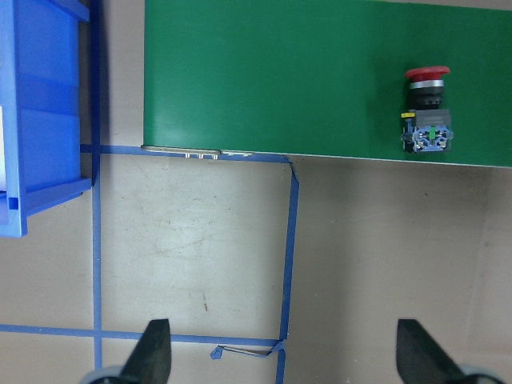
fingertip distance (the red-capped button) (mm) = 291
